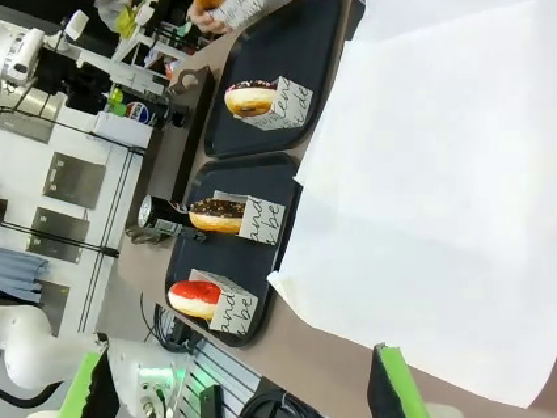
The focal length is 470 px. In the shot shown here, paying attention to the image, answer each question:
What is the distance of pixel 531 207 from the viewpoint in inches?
12.10

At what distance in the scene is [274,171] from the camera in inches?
25.71

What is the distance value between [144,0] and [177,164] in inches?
94.58

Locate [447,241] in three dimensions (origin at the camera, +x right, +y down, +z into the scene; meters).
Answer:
(0.140, 0.026, 0.374)

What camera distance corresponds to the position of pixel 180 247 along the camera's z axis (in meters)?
0.847

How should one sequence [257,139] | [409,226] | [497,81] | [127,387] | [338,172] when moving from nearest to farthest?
[497,81] → [409,226] → [338,172] → [257,139] → [127,387]

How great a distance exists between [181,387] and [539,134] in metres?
0.916

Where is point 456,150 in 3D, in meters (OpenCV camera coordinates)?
(0.152, -0.050, 0.383)

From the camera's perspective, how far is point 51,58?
2.237 feet

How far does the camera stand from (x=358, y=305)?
0.424m

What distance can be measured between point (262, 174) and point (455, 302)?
0.386 meters

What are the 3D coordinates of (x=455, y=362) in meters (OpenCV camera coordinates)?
(0.134, 0.112, 0.325)

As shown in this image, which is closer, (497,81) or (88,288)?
(497,81)

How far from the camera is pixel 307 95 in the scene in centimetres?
61.5

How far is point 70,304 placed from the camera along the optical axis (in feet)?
13.647

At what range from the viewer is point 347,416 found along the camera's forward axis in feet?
1.358

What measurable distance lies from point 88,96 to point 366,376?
61.1 cm

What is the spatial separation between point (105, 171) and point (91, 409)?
452.0cm

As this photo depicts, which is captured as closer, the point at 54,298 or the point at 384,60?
the point at 384,60

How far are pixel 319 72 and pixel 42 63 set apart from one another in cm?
44.2

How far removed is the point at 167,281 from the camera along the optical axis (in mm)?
851

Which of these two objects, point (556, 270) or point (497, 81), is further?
point (497, 81)

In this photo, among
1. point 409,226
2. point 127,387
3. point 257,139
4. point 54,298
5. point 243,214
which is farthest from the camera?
point 54,298
